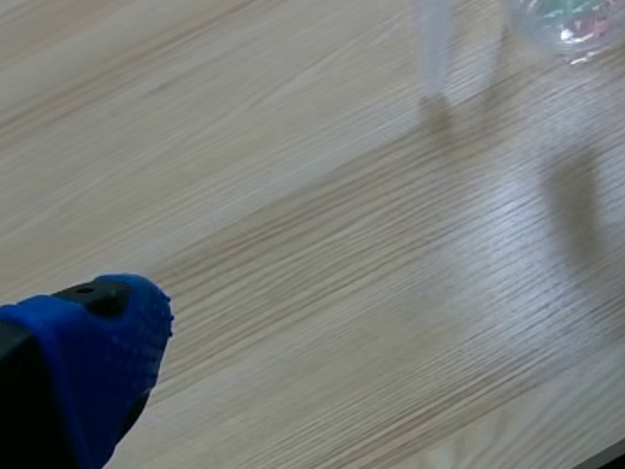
what depth is the point at x=379, y=256 at
Measure in m. Reply in plain English.
The distance from the camera to the point at x=379, y=256 is 0.341 m.
Straight-line distance, the point at x=355, y=211 to the point at x=379, y=256 in m? Reply in plain English.
Measured in 3D, the distance from the point at x=355, y=211 to the point at x=379, y=256 is 0.033 m.
What's the z-distance of the point at x=495, y=107 from the camera in m? Reply in plain English.
Seen from the camera, the point at x=495, y=107 lies at a depth of 0.370 m.
Which has the lower depth value, the point at x=43, y=195 or the point at x=445, y=273? Reply in plain English.
Measured from the camera, the closer of the point at x=43, y=195 and the point at x=445, y=273 is the point at x=445, y=273.
